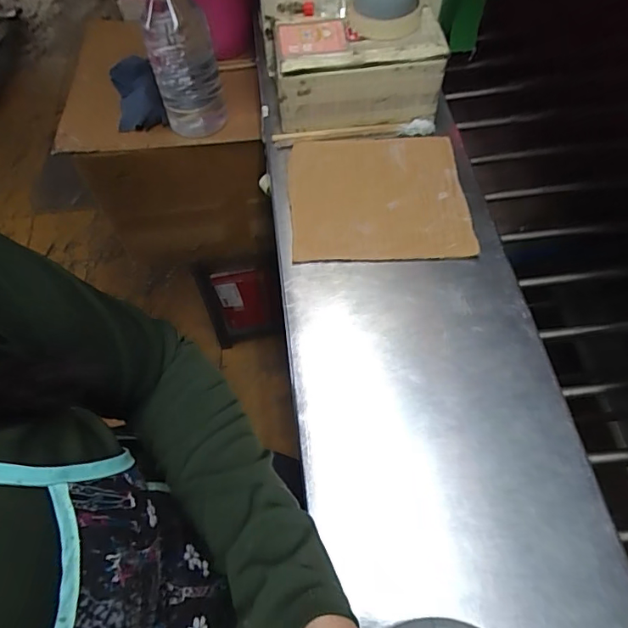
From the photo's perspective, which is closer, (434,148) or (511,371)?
(511,371)

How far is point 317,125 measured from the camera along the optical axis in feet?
1.994

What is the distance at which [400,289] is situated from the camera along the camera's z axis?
50.2 cm

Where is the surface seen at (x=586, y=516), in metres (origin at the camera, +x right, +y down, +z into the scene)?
(0.212, 0.158, 0.399)

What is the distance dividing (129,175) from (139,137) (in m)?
0.061

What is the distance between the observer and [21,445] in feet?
0.678

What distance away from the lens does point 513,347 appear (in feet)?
1.554

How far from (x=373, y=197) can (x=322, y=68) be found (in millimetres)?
156

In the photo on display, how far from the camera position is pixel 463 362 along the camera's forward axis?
46.4 cm

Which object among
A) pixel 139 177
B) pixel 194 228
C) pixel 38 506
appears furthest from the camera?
pixel 194 228

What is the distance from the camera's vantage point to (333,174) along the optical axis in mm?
575

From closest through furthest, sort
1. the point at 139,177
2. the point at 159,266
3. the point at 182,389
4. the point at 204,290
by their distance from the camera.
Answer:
the point at 182,389 < the point at 139,177 < the point at 159,266 < the point at 204,290

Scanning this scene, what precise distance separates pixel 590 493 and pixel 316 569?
0.265 m

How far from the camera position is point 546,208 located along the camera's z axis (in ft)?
2.403

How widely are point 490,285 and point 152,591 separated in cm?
40.3

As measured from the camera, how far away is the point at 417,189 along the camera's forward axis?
555mm

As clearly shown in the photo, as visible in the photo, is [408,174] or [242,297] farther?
[242,297]

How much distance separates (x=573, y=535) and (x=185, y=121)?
2.232 feet

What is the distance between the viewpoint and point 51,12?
2.238 metres

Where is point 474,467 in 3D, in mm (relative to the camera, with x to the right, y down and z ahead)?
(133, 126, 418)

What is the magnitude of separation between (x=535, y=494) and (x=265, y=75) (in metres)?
0.595

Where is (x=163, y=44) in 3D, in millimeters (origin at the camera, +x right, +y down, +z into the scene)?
(-208, -372, 669)

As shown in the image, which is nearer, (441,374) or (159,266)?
(441,374)
